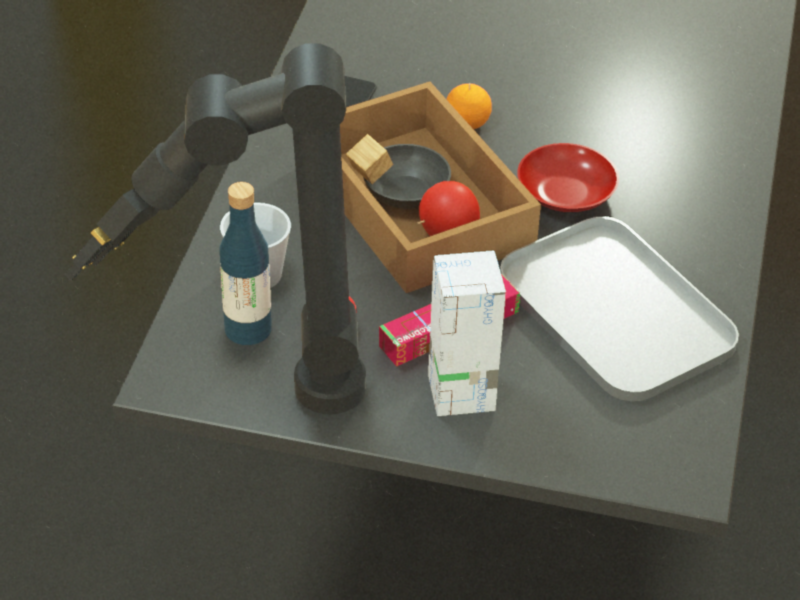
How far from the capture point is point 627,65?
8.893ft

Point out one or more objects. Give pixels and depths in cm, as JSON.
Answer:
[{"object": "block", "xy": [369, 159], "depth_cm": 240.6}, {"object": "bowl", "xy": [409, 175], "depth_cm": 250.1}]

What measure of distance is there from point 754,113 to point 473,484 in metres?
0.826

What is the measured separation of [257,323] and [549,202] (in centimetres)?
47.6

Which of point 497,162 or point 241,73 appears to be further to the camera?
point 241,73

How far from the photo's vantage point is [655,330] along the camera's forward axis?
2295 millimetres

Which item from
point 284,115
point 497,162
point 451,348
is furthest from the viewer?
point 497,162

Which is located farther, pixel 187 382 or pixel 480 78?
pixel 480 78

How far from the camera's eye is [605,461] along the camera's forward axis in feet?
7.012

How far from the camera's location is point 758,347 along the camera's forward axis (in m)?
3.365

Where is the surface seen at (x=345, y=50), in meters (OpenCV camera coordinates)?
(-0.083, -0.379, 2.722)

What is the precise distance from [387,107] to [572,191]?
11.26 inches

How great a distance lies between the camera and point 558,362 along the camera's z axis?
225.5cm

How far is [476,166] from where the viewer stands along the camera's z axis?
2473mm

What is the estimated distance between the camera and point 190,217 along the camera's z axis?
3596mm

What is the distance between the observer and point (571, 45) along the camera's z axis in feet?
9.005

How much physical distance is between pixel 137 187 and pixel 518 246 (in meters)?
0.628

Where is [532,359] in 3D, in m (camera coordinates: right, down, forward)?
(0.167, 0.075, 2.257)
